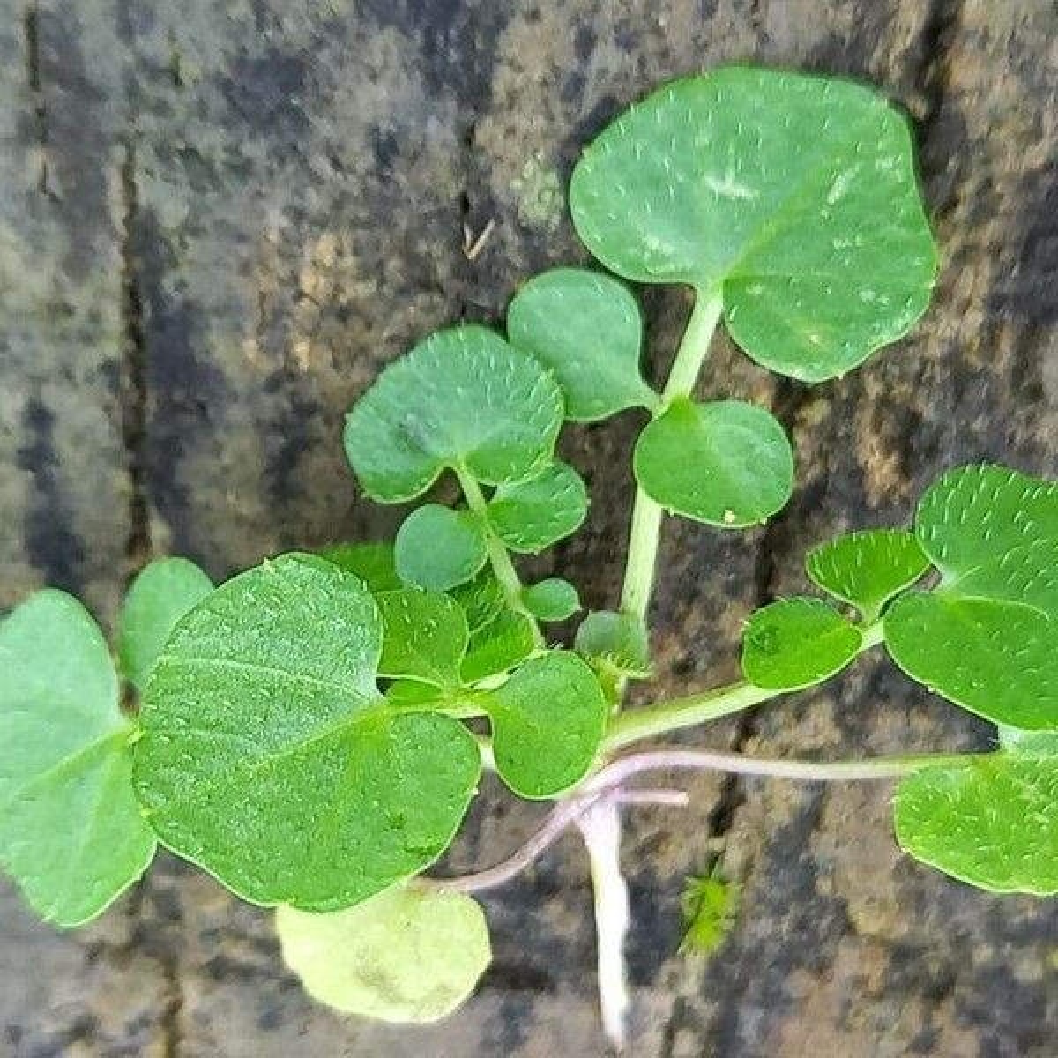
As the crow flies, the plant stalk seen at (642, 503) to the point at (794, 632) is 0.8 centimetres.
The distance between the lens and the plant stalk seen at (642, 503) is 8.4 centimetres.
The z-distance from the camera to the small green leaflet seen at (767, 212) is 8.1 centimetres.
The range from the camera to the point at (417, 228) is 8.6 centimetres.
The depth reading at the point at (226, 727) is 7.7 centimetres.
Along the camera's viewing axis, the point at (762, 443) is 8.2 centimetres out.
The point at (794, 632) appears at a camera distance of 8.0 centimetres.
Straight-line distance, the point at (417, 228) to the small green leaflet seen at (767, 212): 1.3 centimetres.
